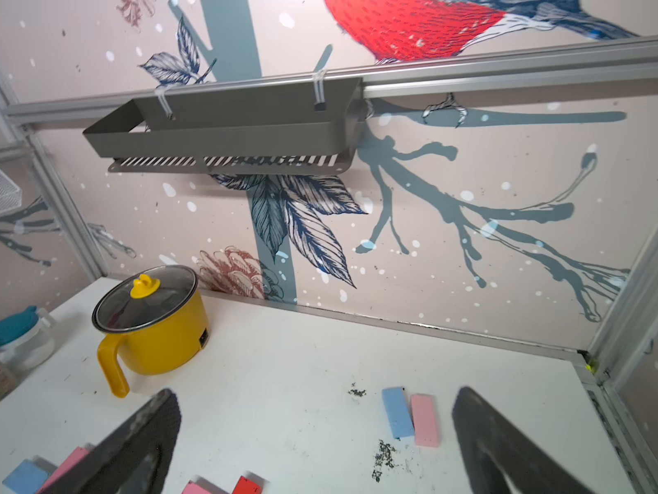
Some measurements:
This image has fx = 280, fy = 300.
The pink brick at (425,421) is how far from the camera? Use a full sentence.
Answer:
From the look of it, the pink brick at (425,421) is 40.1 cm from the camera.
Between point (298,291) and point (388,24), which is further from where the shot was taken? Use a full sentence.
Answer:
Between point (388,24) and point (298,291), the greater distance from the camera belongs to point (298,291).
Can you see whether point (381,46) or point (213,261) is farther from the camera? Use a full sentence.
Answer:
As for point (381,46) and point (213,261), the farther away is point (213,261).
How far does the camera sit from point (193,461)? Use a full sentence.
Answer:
From where the picture was taken, point (193,461) is about 38.4 cm away.
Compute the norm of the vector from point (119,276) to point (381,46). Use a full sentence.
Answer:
The distance from point (119,276) to point (381,46) is 88.3 cm.
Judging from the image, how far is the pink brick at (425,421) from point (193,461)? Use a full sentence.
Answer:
As the crow flies, the pink brick at (425,421) to point (193,461) is 33.1 cm.
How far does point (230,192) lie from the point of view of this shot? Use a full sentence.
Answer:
Along the camera's viewing axis, point (230,192) is 57.6 cm out.
